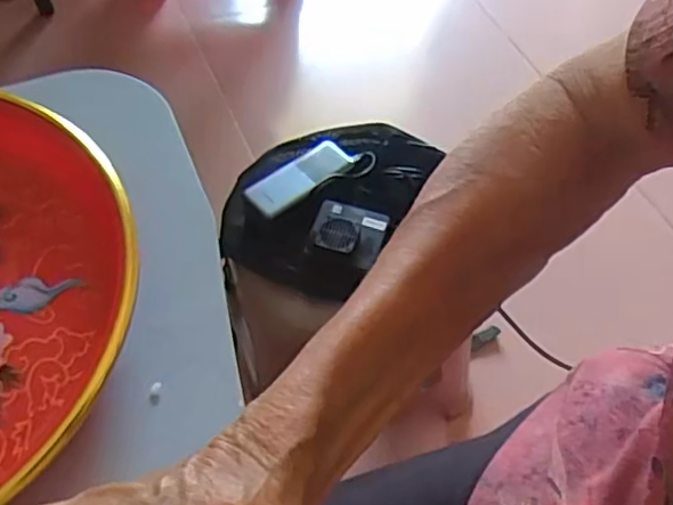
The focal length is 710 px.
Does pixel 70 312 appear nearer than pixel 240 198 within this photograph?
Yes

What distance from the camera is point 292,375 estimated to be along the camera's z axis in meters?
0.23

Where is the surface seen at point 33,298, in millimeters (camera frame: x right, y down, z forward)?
(-127, 19, 298)

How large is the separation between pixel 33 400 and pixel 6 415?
0.036ft

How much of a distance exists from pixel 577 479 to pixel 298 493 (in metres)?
0.23

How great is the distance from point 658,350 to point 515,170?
0.708ft

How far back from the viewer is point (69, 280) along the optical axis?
30.3 centimetres

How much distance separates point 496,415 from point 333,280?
0.23 m

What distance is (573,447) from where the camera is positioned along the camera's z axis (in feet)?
1.32

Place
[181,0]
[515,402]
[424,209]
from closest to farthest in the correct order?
1. [424,209]
2. [515,402]
3. [181,0]

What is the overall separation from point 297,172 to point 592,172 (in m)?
0.54

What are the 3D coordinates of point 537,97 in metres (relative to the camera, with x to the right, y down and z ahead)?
(0.088, -0.068, 0.309)

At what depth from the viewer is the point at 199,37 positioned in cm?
157.3

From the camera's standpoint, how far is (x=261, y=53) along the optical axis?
5.456 ft

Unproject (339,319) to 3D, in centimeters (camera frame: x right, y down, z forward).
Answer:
(0.1, 2.4, 24.9)

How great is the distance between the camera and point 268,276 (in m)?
0.78

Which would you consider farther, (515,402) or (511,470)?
(515,402)

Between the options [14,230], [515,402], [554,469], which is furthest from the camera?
[515,402]

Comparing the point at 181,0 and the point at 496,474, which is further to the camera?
the point at 181,0

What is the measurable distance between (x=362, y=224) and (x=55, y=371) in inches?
20.25

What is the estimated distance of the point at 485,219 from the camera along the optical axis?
28.2 cm

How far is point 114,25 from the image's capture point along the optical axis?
159.4 cm

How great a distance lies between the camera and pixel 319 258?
0.76 metres
